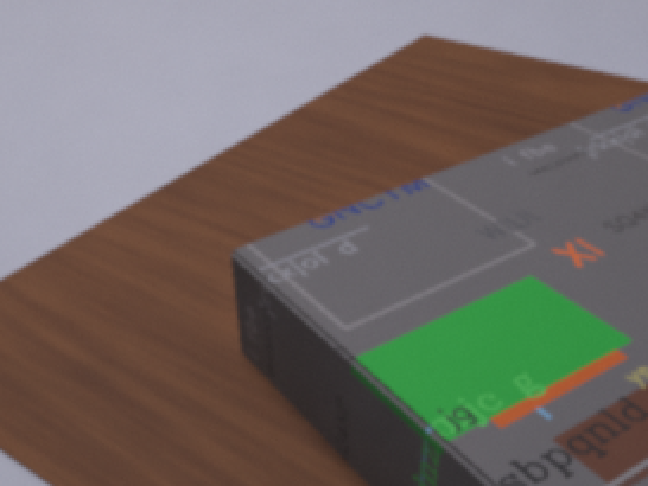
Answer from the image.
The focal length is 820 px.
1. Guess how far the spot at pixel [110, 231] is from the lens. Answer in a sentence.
The spot at pixel [110, 231] appears at a camera distance of 10.9 in.
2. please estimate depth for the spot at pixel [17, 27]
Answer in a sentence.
The estimated depth of the spot at pixel [17, 27] from the camera is 17.9 in.
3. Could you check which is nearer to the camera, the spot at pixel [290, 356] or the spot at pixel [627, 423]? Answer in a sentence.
Of the spot at pixel [290, 356] and the spot at pixel [627, 423], the camera is closer to the spot at pixel [627, 423].
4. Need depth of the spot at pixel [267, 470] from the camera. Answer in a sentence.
The depth at the spot at pixel [267, 470] is 7.3 in.
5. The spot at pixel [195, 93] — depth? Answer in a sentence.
Relative to the camera, the spot at pixel [195, 93] sits at a depth of 14.7 in.
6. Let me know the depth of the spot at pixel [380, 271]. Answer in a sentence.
The range from the camera to the spot at pixel [380, 271] is 7.7 in.
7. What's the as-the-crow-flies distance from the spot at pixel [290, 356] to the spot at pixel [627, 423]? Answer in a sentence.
The real-world distance between the spot at pixel [290, 356] and the spot at pixel [627, 423] is approximately 3.1 in.
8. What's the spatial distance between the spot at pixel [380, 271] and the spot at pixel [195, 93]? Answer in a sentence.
Between the spot at pixel [380, 271] and the spot at pixel [195, 93], the distance is 8.1 in.
